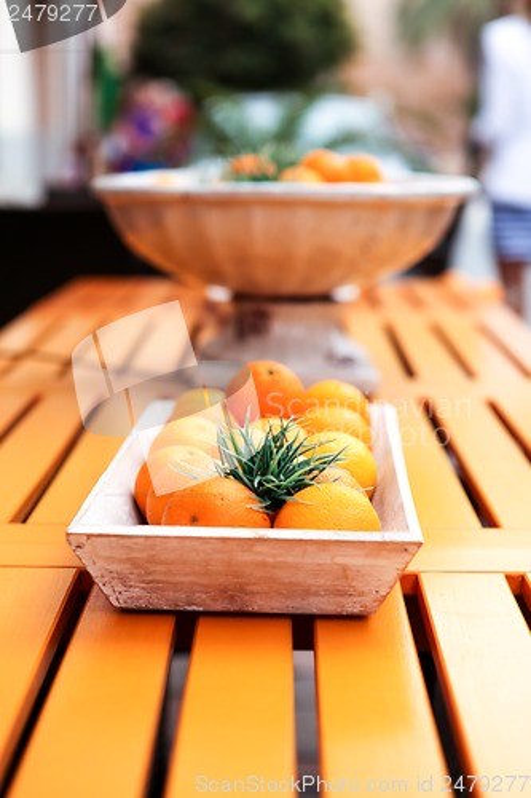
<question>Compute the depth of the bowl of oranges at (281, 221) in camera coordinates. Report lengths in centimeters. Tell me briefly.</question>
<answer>I'd estimate 170.3 centimetres.</answer>
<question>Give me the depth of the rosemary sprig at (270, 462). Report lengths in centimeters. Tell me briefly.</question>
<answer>That's 110.9 centimetres.</answer>
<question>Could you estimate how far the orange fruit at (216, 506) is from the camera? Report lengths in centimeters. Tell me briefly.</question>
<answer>106.5 centimetres, roughly.</answer>
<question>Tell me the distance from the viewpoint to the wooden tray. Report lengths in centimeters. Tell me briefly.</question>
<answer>It's about 102.8 centimetres away.</answer>
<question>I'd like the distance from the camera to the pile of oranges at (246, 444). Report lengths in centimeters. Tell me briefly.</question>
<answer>Estimated at 111.8 centimetres.</answer>
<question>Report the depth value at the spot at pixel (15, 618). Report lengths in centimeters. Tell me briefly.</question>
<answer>The spot at pixel (15, 618) sits about 107.5 centimetres away.</answer>
